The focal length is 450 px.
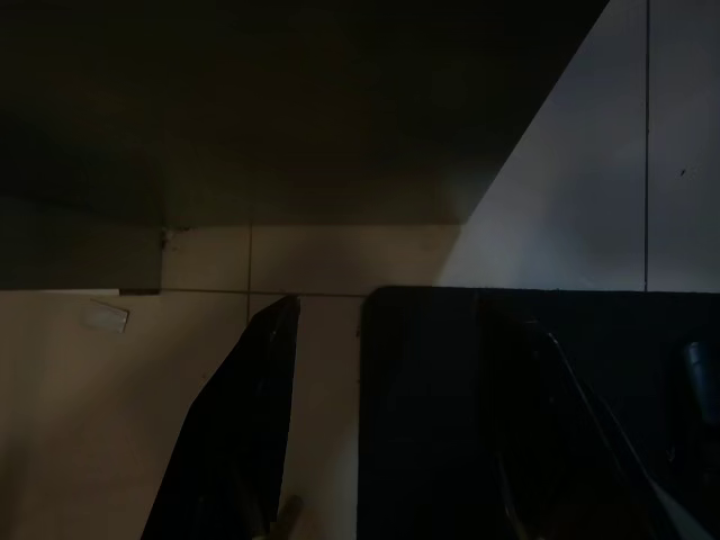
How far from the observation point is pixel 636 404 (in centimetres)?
61.7

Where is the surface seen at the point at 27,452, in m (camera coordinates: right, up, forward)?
(-0.620, -0.341, 0.821)

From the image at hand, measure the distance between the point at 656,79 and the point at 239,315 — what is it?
0.712 metres

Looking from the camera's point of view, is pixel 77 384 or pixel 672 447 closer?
pixel 672 447

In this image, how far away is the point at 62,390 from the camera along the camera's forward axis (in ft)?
2.595

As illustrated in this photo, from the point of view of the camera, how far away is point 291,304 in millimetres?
105

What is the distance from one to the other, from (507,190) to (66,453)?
0.892 metres

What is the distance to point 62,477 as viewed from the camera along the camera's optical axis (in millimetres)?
814

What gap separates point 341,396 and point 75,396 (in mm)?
490

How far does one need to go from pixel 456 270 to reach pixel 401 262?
0.269 ft

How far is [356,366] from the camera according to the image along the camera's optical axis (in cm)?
67.8

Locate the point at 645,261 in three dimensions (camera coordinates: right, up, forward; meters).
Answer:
(0.401, 0.011, 0.627)

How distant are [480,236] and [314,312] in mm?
274

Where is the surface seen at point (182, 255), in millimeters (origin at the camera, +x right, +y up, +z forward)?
(-289, 22, 725)

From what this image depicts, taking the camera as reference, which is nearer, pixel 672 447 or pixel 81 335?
pixel 672 447

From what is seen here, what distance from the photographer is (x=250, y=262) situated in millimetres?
708

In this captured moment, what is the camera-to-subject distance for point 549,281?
64.3cm

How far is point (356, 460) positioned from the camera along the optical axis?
67.3cm

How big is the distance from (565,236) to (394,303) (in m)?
0.265

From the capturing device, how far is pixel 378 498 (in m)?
0.664
